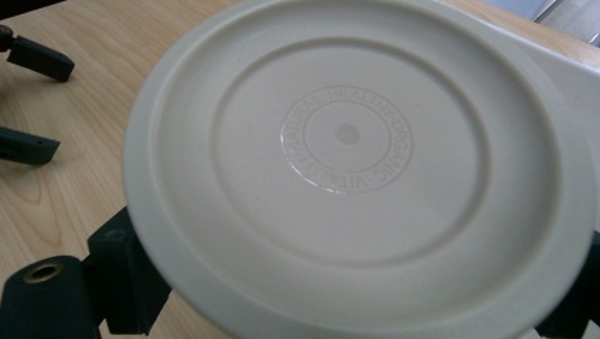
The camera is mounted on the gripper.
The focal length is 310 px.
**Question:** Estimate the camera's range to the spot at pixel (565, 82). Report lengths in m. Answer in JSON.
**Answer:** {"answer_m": 0.167}

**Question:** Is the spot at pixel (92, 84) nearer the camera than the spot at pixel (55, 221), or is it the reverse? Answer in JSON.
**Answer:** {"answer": "spot at pixel (55, 221)"}

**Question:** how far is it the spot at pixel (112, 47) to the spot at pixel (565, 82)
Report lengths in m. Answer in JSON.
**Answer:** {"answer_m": 0.370}

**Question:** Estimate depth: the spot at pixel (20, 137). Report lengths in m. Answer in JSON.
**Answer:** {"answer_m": 0.200}

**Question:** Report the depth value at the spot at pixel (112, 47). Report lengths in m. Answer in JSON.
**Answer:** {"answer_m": 0.307}

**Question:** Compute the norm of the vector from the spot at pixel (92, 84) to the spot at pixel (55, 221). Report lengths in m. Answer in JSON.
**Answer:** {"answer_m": 0.138}

